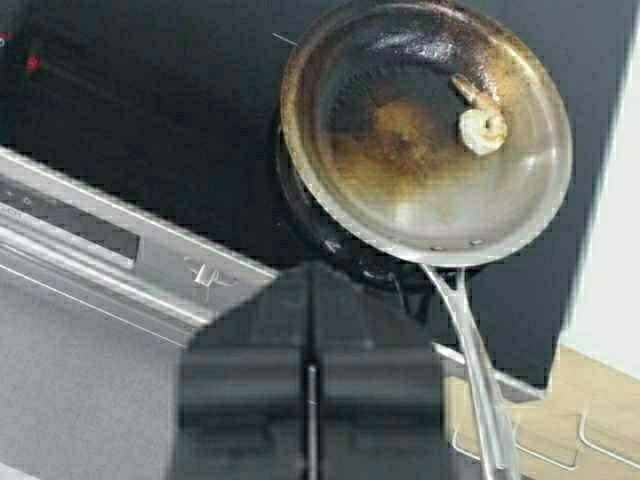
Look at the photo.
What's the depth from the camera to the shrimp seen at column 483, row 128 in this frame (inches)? 19.2 inches
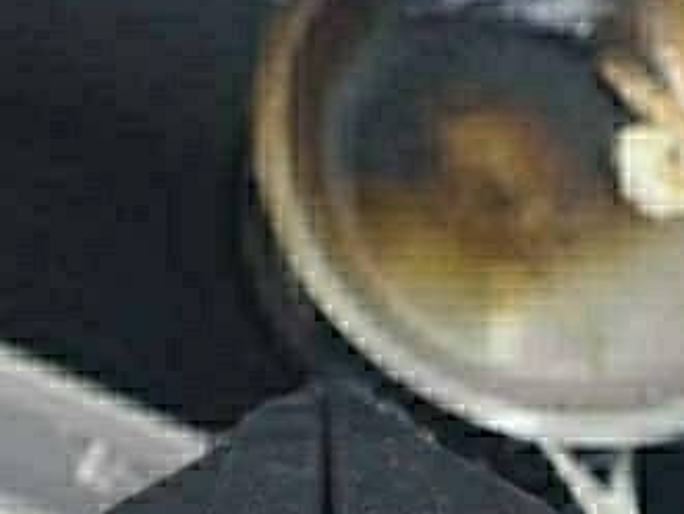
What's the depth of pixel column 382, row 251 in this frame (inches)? 18.5 inches
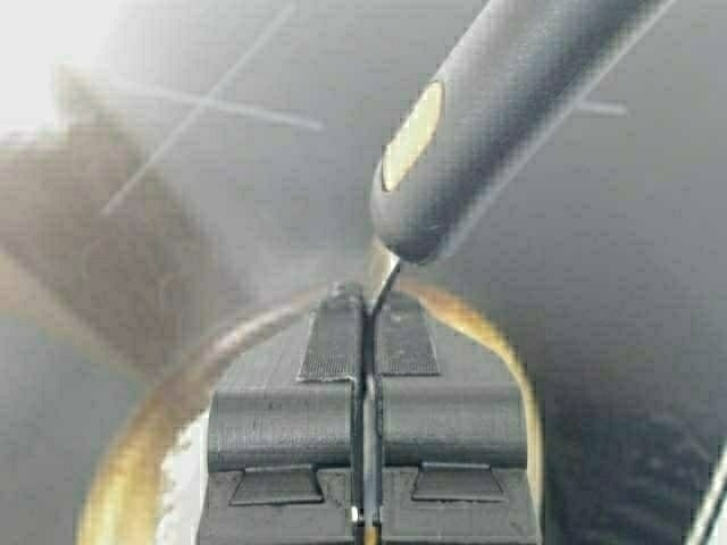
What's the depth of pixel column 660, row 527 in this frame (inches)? 10.5 inches
